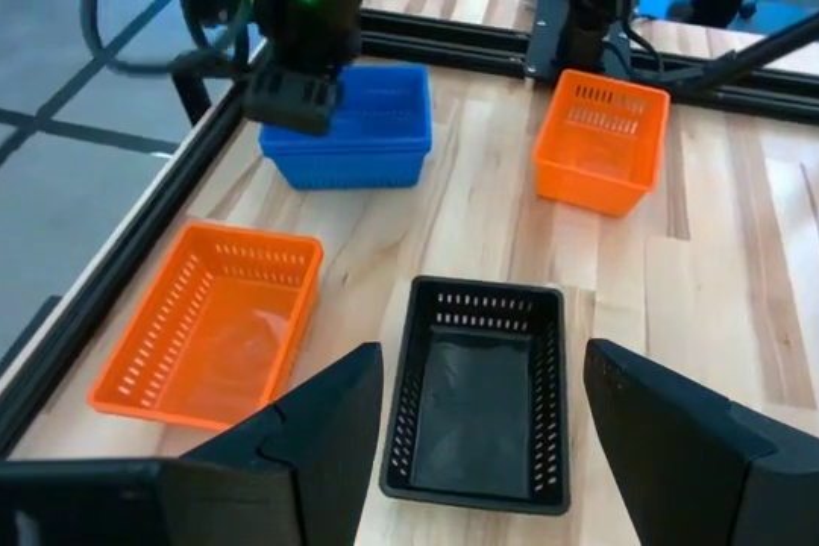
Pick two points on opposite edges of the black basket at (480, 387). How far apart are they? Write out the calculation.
Physical size ≈ 11.1 cm
Opposite edges: (395, 387), (566, 403)
Size in the image = √((566 - 395)² + (403 - 387)²) = 172 px
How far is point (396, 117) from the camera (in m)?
0.54
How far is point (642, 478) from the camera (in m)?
0.08
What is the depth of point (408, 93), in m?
0.51
